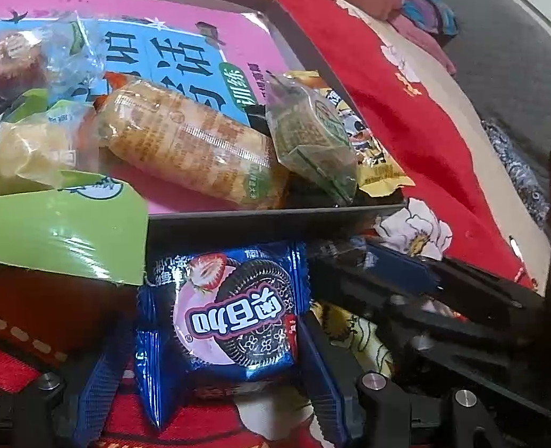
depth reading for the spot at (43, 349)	80 millimetres
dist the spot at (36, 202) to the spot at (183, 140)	64 millimetres
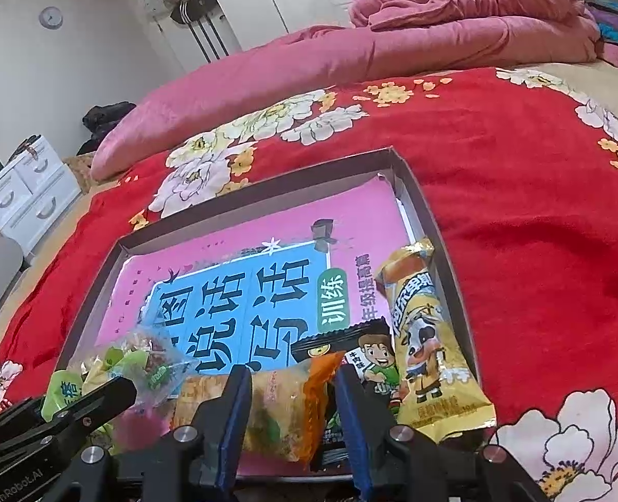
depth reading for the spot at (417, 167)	253 millimetres
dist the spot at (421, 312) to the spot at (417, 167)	165 millimetres
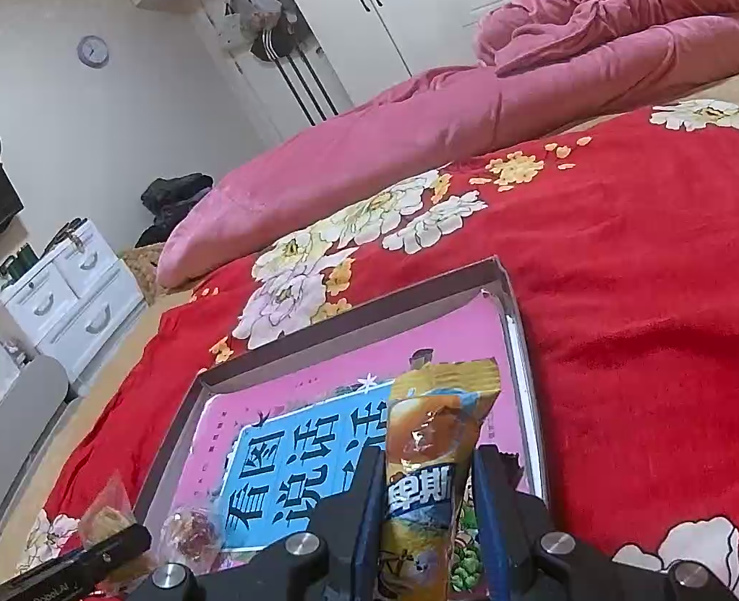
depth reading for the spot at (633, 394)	186 millimetres
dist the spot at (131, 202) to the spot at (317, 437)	2375 millimetres
